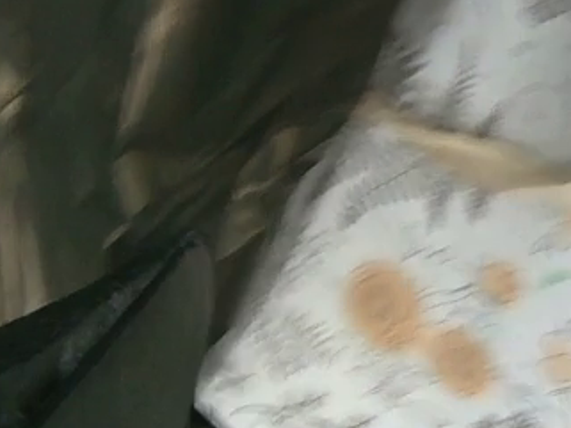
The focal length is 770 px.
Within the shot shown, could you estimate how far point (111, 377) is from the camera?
0.341 feet

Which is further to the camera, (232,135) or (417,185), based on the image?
(417,185)

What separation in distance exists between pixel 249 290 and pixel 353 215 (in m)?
0.073

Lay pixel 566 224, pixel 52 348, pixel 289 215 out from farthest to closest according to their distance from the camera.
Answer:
1. pixel 289 215
2. pixel 566 224
3. pixel 52 348

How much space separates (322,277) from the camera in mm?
352

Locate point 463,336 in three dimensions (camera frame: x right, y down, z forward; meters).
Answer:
(0.073, 0.050, 0.310)

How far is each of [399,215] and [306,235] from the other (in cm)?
5.1

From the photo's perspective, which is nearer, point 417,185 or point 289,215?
point 417,185

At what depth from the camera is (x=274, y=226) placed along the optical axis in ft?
1.156

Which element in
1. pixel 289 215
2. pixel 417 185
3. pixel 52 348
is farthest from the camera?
pixel 289 215

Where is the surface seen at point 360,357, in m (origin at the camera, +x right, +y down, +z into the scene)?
(0.034, 0.063, 0.345)

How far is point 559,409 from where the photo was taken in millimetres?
287

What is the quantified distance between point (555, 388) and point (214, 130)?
6.29 inches

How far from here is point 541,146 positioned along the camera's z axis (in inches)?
10.77

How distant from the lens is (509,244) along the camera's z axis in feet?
0.949

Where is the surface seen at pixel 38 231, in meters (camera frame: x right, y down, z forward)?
(-0.087, 0.006, 0.293)

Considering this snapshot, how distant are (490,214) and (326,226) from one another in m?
0.080

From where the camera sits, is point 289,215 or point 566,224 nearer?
point 566,224

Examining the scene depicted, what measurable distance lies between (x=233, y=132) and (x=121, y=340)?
7.03 inches

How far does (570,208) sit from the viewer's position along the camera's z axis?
0.889 feet

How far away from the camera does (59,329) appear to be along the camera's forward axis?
0.099m

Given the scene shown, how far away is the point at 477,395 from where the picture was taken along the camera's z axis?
1.016ft
